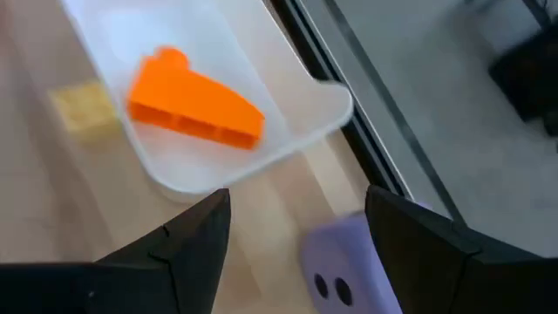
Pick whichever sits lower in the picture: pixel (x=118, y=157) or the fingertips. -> The fingertips
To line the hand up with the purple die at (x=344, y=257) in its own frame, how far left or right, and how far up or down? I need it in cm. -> right by 2.8 / down by 5.6
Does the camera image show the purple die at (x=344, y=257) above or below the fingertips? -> Below
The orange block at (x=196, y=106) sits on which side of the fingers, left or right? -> left
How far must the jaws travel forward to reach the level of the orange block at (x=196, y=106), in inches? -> 4.1
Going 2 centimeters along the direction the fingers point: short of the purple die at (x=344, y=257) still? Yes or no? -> Yes
